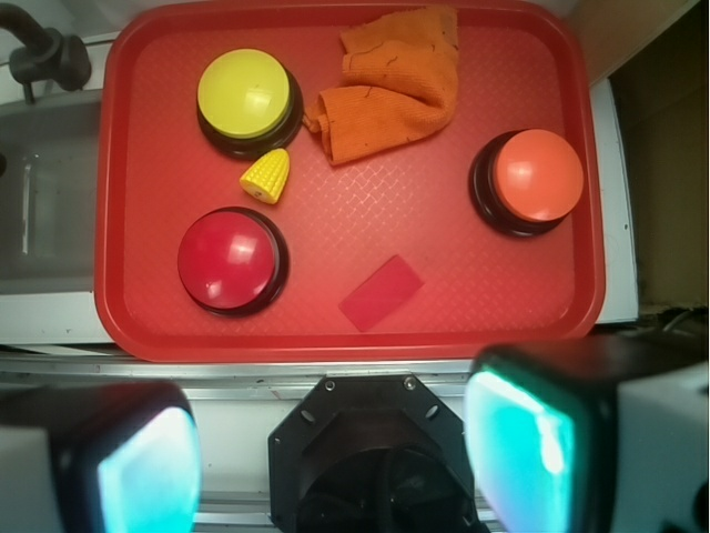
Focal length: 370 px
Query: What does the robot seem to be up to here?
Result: It seems to be getting ready to press buttons or pick up items on a red tray.
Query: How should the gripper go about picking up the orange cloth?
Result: It should pinch a raised fold of the fabric and lift gently, since the cloth is soft and will change shape.
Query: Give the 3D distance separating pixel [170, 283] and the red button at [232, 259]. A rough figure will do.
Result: roughly 0.07 m
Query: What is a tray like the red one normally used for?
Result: It is normally used for carrying food and dishes, as in a cafeteria.
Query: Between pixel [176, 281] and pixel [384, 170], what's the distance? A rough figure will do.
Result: roughly 0.19 m
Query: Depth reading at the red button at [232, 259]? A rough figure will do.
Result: roughly 0.26 m
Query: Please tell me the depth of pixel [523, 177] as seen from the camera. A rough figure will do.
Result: roughly 0.27 m
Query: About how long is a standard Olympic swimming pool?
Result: An Olympic swimming pool is 50 metres long.
